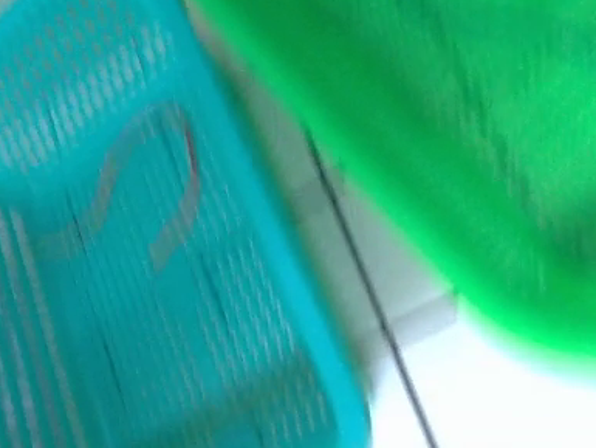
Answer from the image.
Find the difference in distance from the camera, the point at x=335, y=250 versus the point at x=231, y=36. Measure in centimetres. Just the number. 5.7
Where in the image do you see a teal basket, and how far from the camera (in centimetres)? x=30, y=361, 42.1 cm
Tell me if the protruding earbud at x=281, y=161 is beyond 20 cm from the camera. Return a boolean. Not in view.
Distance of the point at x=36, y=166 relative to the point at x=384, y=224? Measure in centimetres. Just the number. 29.1
